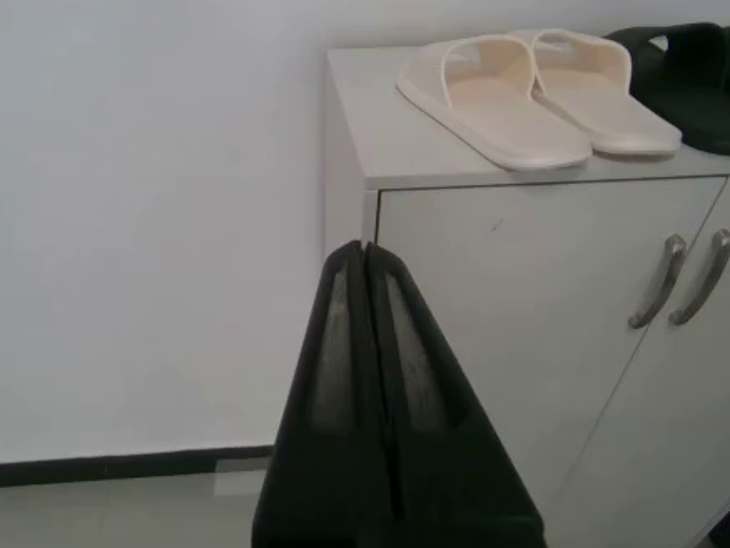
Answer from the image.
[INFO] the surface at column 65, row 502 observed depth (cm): 73
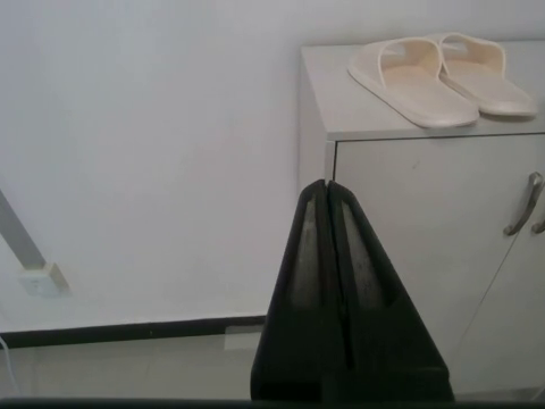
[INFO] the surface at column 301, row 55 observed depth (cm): 44
